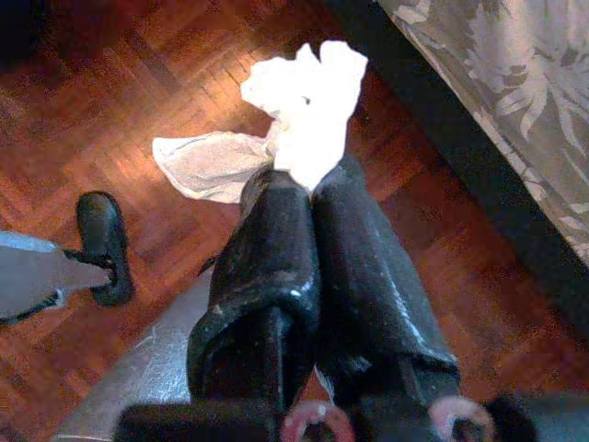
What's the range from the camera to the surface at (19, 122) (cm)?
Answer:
Approximately 62.6 cm.
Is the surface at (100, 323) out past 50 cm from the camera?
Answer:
Yes.
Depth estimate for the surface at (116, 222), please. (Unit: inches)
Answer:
Approximately 24.9 in.
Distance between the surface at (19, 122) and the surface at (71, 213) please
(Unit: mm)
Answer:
Approximately 173 mm.
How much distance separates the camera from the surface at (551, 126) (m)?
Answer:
Approximately 0.367 m.
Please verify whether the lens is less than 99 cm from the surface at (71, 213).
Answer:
Yes.
